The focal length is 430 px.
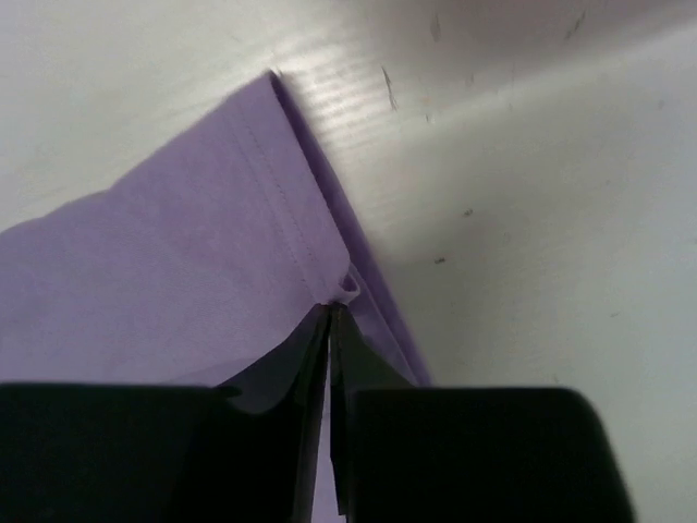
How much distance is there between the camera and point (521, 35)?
145mm

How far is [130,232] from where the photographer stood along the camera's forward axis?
18.8 centimetres

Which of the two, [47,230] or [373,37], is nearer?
[373,37]

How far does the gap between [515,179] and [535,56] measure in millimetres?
42

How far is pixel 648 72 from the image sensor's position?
143mm

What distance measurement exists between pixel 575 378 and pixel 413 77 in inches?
5.56

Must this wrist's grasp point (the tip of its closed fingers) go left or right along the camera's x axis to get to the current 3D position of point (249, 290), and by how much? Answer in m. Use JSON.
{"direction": "left", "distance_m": 0.038}

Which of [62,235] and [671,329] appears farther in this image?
[62,235]

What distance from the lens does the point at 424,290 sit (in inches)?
7.04

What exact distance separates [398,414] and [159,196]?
0.175 m

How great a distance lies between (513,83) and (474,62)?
0.016m

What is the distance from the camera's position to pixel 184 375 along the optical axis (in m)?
0.212

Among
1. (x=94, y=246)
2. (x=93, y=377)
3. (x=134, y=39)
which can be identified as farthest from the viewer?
(x=93, y=377)

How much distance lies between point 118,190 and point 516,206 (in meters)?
0.165

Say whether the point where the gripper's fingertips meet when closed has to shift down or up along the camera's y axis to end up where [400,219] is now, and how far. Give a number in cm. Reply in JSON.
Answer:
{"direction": "up", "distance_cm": 3.6}

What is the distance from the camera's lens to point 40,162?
0.183m

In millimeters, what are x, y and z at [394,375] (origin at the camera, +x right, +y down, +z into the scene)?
(9, 22, 87)

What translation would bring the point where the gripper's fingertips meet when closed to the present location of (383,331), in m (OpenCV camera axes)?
(0.022, 0.011, 0.036)

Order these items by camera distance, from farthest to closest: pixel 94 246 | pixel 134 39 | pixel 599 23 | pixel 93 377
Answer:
1. pixel 93 377
2. pixel 94 246
3. pixel 134 39
4. pixel 599 23

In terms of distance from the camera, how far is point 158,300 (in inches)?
7.81

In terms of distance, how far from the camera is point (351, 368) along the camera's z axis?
0.089 meters

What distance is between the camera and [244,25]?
155 millimetres

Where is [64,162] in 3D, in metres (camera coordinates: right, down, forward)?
(-0.122, -0.045, 0.182)

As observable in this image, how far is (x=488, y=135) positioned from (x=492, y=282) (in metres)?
0.058

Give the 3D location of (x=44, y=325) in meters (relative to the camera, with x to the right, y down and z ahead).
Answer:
(-0.152, 0.029, 0.211)

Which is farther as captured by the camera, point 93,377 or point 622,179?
point 93,377

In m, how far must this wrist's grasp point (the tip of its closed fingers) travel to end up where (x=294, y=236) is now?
0.044
